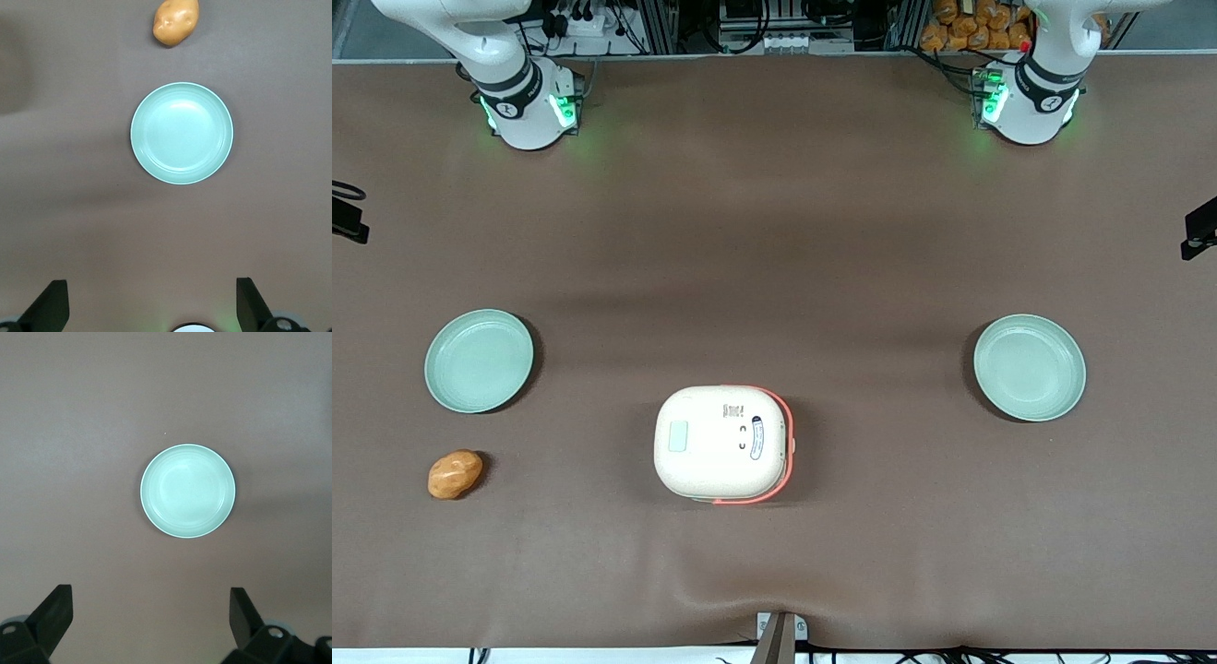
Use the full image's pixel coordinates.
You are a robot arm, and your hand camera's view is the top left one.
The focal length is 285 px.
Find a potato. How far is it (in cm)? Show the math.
Location: (175, 20)
Edge pixels: (153, 23), (197, 23)
Size in pixels = 197 - 153 = 44 px
True size: about 7.3 cm
Depth = focal length * true size / size in pixels = 285 * 7.3 / 44 = 47.3 cm
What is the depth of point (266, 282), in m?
0.664
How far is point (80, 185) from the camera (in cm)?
59.8
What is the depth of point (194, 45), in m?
0.522
